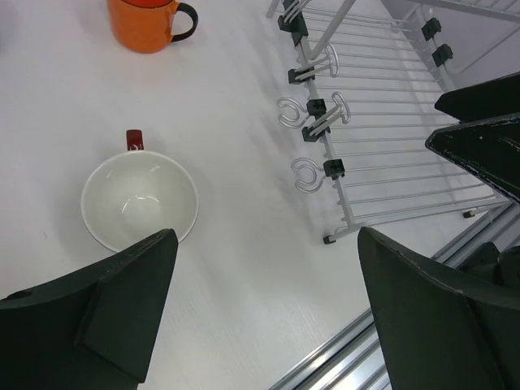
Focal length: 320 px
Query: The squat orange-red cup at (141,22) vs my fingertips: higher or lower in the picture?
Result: Higher.
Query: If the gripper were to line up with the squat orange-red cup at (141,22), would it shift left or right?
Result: Left.
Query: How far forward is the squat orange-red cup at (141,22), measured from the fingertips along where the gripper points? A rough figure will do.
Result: Roughly 35 centimetres.
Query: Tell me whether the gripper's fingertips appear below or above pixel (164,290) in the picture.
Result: Above.
